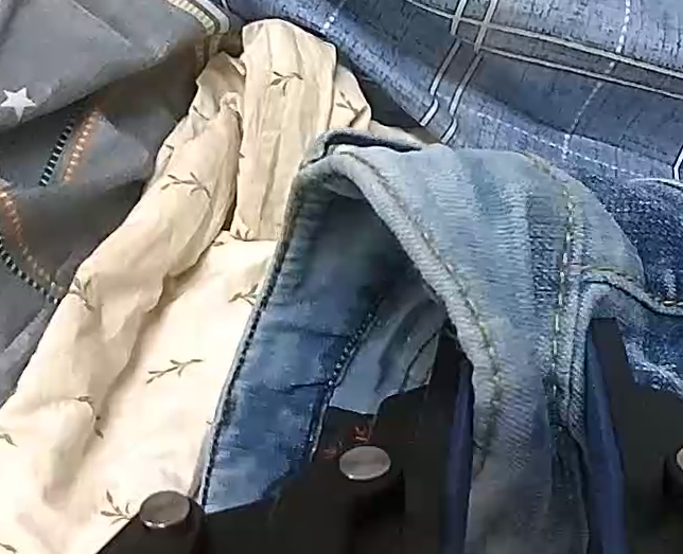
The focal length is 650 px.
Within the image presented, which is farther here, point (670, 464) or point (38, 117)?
point (38, 117)

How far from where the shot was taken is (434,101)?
0.346 metres

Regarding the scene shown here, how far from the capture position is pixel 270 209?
312 mm

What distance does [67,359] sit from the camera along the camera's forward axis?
0.238m

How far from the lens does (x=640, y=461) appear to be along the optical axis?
73 millimetres

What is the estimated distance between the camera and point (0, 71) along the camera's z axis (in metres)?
0.261

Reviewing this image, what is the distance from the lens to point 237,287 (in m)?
0.301

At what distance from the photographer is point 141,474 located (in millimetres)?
239

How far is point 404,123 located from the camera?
353 mm

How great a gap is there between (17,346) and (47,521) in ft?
0.226

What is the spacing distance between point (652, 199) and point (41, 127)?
261mm

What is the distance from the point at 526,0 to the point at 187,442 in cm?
26.4

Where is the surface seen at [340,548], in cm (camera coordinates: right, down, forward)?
(-0.2, 3.0, 6.9)

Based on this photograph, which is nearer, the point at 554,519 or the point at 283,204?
the point at 554,519

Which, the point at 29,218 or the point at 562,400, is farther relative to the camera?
the point at 29,218

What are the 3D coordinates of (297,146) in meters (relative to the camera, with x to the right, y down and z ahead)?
(-0.022, -0.061, 0.308)

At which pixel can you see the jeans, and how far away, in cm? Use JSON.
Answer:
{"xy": [525, 292], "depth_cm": 9.8}

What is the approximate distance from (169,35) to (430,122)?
15.1 centimetres
